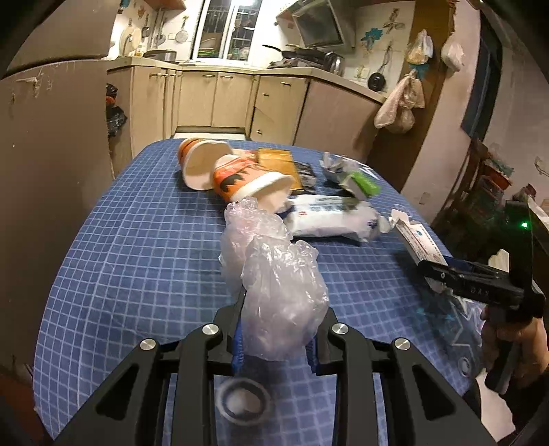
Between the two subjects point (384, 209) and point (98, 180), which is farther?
point (98, 180)

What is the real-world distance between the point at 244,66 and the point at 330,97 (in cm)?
197.1

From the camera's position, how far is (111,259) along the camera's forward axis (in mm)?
166

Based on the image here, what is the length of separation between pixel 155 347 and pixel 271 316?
1.89 inches

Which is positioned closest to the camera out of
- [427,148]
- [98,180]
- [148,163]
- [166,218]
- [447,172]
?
[166,218]

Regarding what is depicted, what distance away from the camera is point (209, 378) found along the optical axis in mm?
55

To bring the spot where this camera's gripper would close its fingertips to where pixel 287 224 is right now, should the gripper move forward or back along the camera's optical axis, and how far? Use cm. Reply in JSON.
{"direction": "forward", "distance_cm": 10.5}

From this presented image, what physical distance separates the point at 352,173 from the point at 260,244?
0.170 meters

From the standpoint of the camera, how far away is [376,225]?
236 mm

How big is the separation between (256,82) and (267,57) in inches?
33.26

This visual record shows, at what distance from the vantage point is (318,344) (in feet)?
0.235

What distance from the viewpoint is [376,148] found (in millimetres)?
1077

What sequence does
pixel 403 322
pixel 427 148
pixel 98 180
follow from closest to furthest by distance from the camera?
pixel 403 322 < pixel 98 180 < pixel 427 148

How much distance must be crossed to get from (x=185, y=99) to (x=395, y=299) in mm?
2504

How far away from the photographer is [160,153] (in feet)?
1.177

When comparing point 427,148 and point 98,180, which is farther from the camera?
point 427,148

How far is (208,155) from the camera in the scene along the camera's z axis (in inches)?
10.31

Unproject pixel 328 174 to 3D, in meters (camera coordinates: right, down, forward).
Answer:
(0.094, -0.100, 0.346)

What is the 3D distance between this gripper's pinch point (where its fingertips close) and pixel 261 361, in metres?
0.061

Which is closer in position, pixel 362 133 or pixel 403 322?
pixel 403 322

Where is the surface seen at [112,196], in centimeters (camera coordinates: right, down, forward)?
(-23.3, -5.3, 23.5)

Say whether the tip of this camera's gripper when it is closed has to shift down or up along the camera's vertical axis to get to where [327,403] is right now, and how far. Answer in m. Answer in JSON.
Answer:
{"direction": "down", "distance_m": 0.091}

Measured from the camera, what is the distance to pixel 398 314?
0.604 feet

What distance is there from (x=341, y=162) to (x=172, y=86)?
178.8 centimetres

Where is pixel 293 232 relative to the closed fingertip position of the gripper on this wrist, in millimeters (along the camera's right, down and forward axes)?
(21, -35, 93)

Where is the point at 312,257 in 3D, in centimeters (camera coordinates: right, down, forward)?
(1.9, 1.2, 10.1)

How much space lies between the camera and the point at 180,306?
0.505ft
